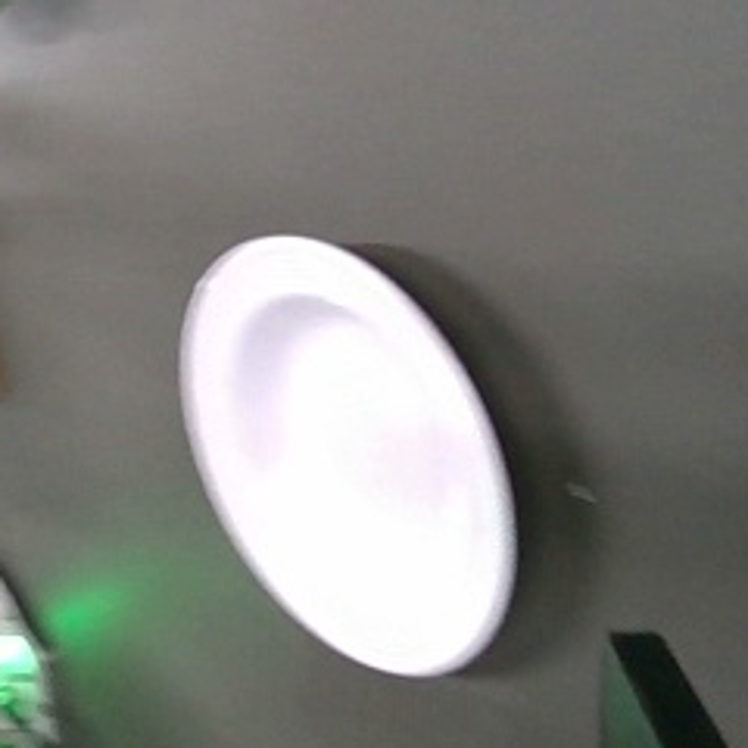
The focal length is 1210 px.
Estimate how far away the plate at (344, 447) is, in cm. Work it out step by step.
Physical span: about 21.7 cm
Opposite edges: (244, 248), (454, 669)
Span in the image = sqrt((454 - 244)^2 + (669 - 248)^2) = 470 px
Distance = focal length * physical span / span in the image = 1210 * 21.7 / 470 = 55.9 cm
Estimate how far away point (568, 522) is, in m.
0.515
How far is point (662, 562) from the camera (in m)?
0.481
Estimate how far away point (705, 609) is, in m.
0.471
